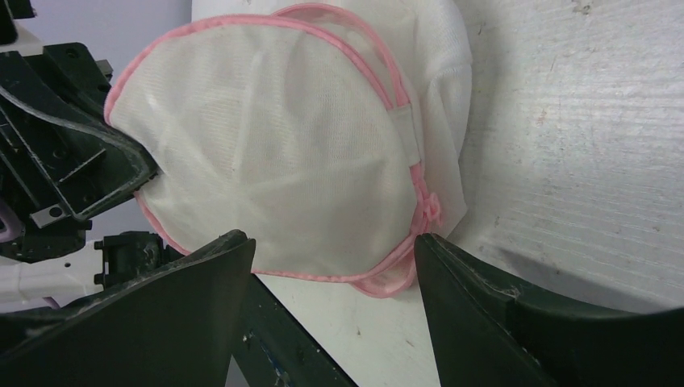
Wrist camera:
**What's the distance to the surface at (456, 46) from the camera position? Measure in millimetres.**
143 millimetres

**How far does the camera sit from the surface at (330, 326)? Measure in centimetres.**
27.0 centimetres

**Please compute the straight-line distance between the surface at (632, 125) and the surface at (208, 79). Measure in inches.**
6.2 inches

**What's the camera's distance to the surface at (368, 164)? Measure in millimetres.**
139 millimetres

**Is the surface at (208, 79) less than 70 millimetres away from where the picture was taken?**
no

